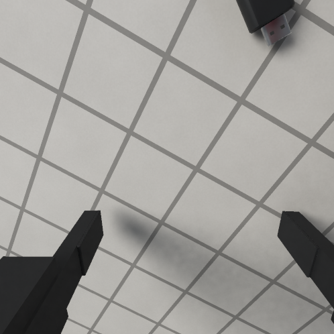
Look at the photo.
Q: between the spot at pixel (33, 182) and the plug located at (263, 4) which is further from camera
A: Probably the spot at pixel (33, 182).
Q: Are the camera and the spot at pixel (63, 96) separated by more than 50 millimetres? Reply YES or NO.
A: YES
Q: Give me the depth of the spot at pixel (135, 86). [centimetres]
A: Around 8.9 centimetres.
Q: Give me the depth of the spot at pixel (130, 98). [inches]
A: Estimated at 3.6 inches.
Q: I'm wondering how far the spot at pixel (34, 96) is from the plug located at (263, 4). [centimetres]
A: I get 9.8 centimetres.
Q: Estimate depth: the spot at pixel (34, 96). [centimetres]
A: Estimated at 9.5 centimetres.
